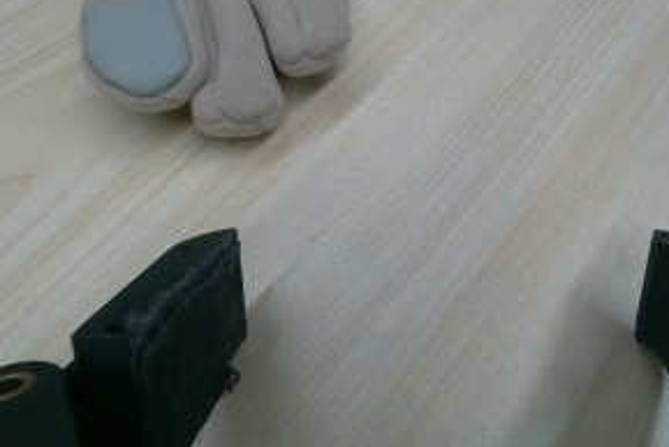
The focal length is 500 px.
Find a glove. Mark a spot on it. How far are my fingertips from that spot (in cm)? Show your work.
Where the fingertips would meet: at (441, 260), depth: about 11.4 cm
Glove: at (197, 15), depth: about 12.3 cm
Ahead = object depth - fingertip depth = 12.3 - 11.4 = 0.9 cm
Right of the fingertips: about -5.9 cm
Down from the fingertips: about -6.0 cm
Distance = sqrt(ahead^2 + right^2 + down^2) = sqrt(0.9^2 + (-5.9)^2 + (-6.0)^2) = 8.5 cm
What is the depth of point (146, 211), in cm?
11.6
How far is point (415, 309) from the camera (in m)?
0.106
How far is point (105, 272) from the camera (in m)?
0.109
